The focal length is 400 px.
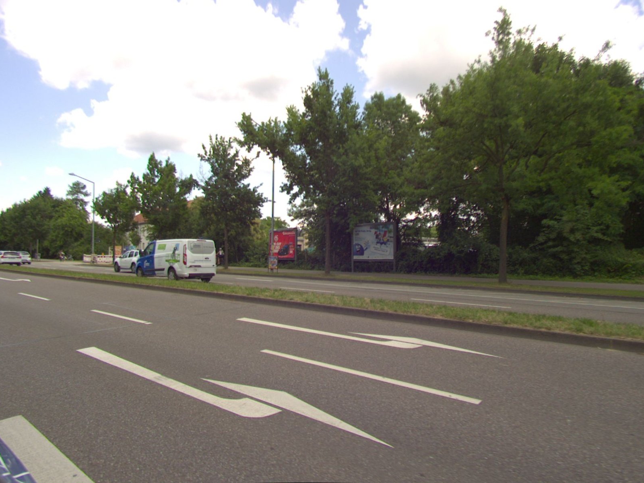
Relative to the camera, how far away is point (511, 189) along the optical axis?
1784 cm

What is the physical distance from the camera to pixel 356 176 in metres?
21.5

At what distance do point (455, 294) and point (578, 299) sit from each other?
3.86 m

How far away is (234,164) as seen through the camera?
100ft

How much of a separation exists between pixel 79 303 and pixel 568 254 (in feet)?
75.3

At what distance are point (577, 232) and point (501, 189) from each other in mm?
4540

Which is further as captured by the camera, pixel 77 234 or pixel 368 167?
pixel 77 234

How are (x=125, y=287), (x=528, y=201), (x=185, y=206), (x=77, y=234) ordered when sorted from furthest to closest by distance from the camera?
(x=77, y=234) → (x=185, y=206) → (x=528, y=201) → (x=125, y=287)

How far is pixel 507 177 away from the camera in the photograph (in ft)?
60.8

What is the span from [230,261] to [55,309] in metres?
8.75

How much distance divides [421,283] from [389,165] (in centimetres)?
884

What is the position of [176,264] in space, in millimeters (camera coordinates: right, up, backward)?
(-6399, -978, -17414)

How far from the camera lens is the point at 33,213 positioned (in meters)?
62.4

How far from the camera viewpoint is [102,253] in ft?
225

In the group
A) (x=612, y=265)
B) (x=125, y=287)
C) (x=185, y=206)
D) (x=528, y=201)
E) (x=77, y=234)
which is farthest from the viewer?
(x=77, y=234)

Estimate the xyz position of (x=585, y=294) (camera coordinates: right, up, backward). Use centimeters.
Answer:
(969, -189, -1519)

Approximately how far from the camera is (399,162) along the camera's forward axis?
2742 cm

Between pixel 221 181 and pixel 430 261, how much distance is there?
15793mm

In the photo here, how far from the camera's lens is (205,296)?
11529 millimetres

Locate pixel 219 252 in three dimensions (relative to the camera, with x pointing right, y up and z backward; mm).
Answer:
(-4481, -491, -17376)

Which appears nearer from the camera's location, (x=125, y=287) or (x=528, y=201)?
(x=125, y=287)

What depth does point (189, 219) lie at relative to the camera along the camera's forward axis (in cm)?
3957

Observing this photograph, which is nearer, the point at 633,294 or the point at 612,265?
the point at 633,294
